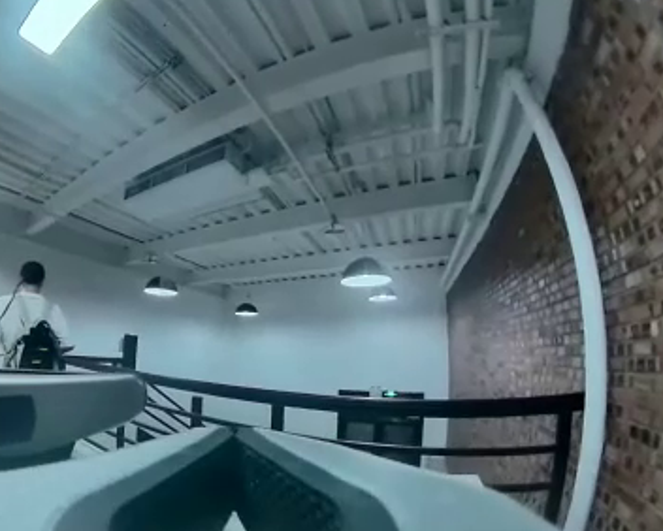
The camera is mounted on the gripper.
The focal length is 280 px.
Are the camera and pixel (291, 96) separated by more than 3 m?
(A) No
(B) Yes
(A)
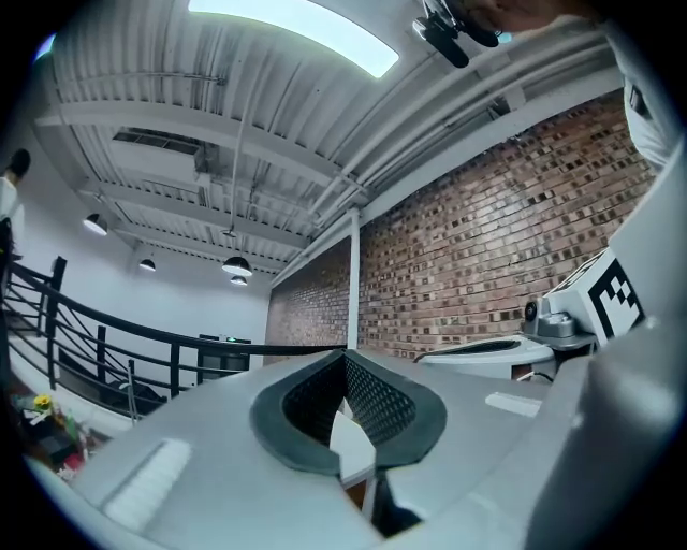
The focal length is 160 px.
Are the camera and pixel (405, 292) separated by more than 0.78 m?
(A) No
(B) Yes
(B)
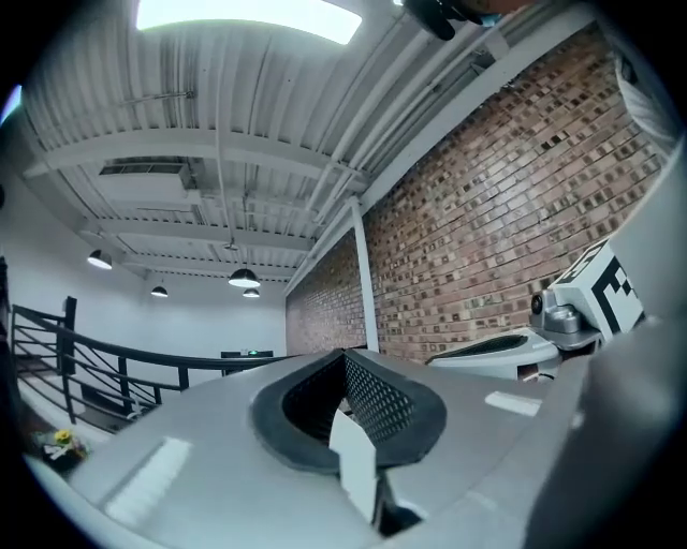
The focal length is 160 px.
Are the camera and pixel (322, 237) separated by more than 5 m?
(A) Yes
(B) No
(B)
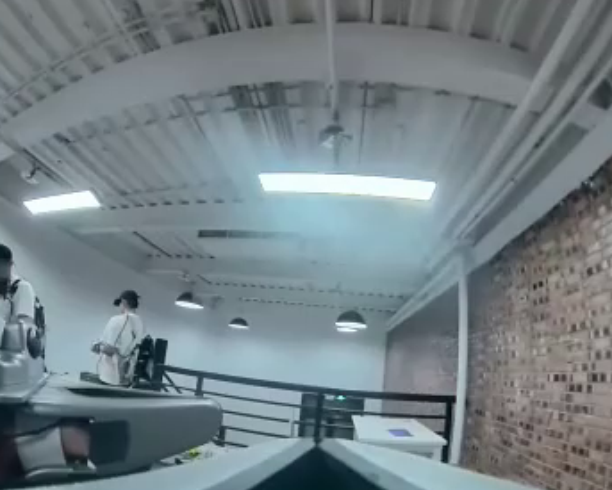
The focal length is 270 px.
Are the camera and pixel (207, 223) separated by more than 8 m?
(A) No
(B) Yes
(A)
